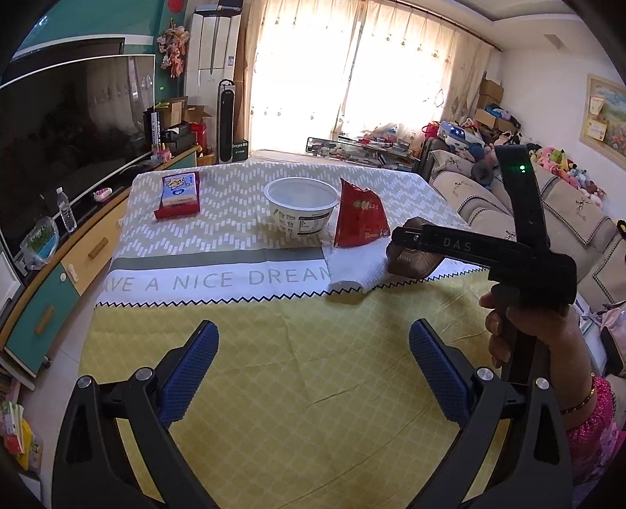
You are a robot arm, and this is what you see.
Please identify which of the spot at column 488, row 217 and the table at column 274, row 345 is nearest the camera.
table at column 274, row 345

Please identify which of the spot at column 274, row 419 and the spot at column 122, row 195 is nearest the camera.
spot at column 274, row 419

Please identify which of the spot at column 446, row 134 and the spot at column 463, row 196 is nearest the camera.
spot at column 463, row 196

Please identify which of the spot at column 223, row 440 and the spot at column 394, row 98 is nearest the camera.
spot at column 223, row 440

